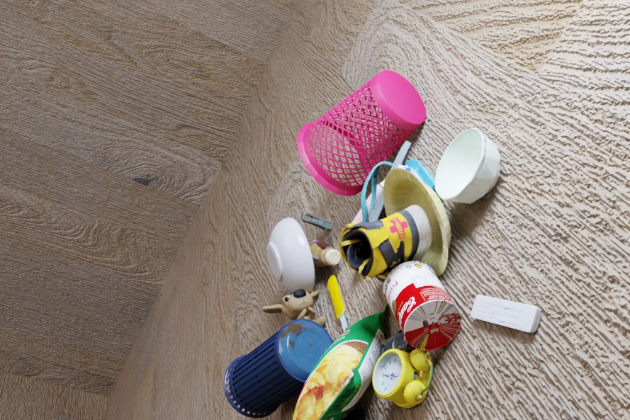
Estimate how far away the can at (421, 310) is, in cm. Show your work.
Edges: (402, 263), (443, 346)
Physical size across the view ≈ 13.8 cm
Size in pixels = sqrt((443 - 402)^2 + (346 - 263)^2) = 93 px
Focal length ≈ 650 px
Depth = focal length * physical size / size in pixels = 650 * 13.8 / 93 = 96.5 cm
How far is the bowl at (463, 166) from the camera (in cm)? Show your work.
Edges: (468, 128), (468, 204)
Physical size across the view ≈ 11.5 cm
Size in pixels = 204 - 128 = 76 px
Depth = focal length * physical size / size in pixels = 650 * 11.5 / 76 = 98.4 cm
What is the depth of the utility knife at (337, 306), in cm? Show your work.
Edges: (330, 275), (346, 331)
Physical size across the view ≈ 11.8 cm
Size in pixels = sqrt((346 - 330)^2 + (331 - 275)^2) = 58 px
Depth = focal length * physical size / size in pixels = 650 * 11.8 / 58 = 132.2 cm
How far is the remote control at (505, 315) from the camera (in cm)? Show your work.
Edges: (473, 304), (539, 321)
Physical size across the view ≈ 9.0 cm
Size in pixels = sqrt((539 - 473)^2 + (321 - 304)^2) = 68 px
Depth = focal length * physical size / size in pixels = 650 * 9.0 / 68 = 86.0 cm
